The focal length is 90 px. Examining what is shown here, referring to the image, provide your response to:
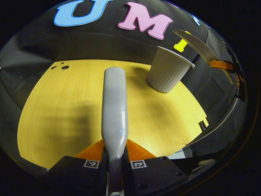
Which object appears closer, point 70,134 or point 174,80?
point 70,134

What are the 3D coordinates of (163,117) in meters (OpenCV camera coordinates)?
(0.144, 0.093, 0.350)

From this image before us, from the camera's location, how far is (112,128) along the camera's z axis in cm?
9.7

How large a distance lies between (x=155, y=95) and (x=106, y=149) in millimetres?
402

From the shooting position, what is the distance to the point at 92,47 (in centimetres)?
47.2

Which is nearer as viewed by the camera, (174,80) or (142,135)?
(142,135)

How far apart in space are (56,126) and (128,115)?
0.252 m

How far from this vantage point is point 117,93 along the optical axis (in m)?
0.116

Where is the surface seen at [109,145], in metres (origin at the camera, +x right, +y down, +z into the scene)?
(-0.023, 0.064, 0.088)

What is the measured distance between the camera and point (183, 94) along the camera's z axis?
0.579 m

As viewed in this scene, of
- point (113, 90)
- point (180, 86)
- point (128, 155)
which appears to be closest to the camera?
point (128, 155)

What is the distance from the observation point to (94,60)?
55.5 centimetres

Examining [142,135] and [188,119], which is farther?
[188,119]

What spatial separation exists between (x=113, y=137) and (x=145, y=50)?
2.360 ft

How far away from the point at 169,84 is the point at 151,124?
0.273m

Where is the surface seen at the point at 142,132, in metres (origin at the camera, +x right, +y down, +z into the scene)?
(0.044, 0.131, 0.271)

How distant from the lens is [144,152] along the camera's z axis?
0.091m

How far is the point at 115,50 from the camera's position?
549 mm

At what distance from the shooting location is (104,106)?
10.7cm

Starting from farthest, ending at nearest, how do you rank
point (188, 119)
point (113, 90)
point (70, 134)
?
point (188, 119) > point (70, 134) > point (113, 90)

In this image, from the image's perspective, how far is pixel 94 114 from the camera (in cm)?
26.4

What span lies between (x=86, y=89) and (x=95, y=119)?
0.536 feet
